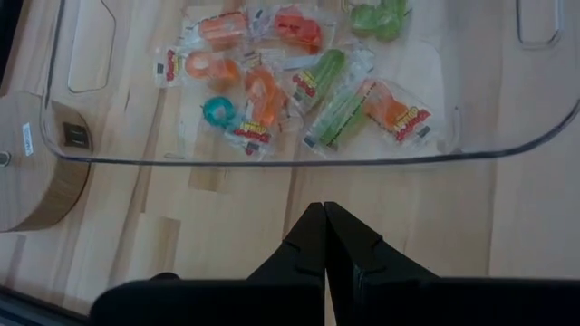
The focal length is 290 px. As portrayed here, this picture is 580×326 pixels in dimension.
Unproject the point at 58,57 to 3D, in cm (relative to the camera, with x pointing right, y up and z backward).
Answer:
(-26.7, 12.4, -33.1)

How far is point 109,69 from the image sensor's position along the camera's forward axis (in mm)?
305

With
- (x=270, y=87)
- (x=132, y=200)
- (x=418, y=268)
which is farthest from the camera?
(x=132, y=200)

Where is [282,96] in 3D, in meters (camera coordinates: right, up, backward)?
(-0.008, 0.057, -0.242)

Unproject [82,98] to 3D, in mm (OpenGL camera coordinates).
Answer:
(-223, 72, -310)

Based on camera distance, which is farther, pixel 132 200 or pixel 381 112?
pixel 132 200

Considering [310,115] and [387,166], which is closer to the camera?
[387,166]

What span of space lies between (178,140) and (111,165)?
0.262 feet

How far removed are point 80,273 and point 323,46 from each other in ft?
1.005

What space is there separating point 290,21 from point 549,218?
0.233m

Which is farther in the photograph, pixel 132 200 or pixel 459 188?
pixel 132 200

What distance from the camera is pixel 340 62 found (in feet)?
0.758

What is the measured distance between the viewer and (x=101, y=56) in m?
0.311

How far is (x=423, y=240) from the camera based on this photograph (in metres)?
0.197

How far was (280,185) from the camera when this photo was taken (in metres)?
0.231

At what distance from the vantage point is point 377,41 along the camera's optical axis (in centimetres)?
22.5

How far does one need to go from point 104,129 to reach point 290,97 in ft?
0.647

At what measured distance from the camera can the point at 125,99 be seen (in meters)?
0.292

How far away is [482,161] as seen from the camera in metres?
0.193

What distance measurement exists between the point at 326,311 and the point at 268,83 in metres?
0.182

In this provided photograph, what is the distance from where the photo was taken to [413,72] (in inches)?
8.41

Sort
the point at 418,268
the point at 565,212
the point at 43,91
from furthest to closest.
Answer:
the point at 43,91 → the point at 565,212 → the point at 418,268

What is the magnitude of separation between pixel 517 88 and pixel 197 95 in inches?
9.77
